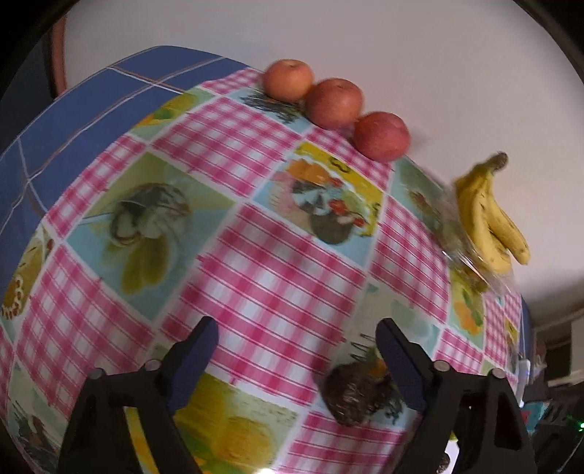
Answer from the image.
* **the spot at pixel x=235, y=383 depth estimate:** 133 millimeters
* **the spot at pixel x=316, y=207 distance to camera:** 204 millimeters
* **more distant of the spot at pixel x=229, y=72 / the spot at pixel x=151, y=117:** The spot at pixel x=229, y=72
